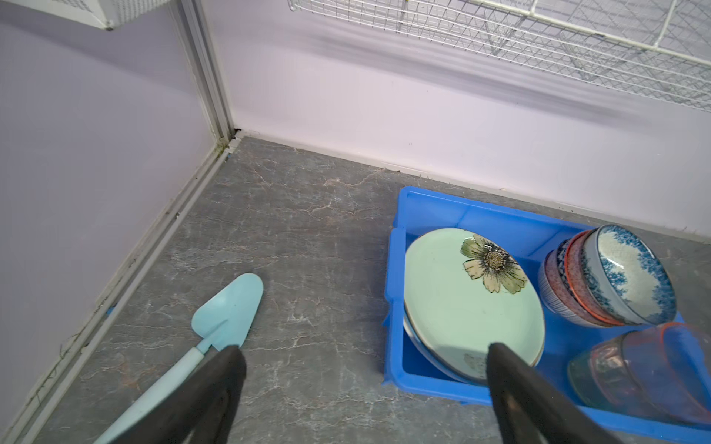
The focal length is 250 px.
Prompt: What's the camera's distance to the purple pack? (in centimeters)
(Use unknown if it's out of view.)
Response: unknown

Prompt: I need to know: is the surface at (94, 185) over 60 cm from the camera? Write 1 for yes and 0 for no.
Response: 0

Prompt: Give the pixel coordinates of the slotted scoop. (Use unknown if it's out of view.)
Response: unknown

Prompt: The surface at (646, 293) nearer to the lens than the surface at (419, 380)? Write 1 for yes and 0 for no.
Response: 0

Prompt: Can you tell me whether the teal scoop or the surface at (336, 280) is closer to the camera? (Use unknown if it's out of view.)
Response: It looks like the teal scoop is nearer.

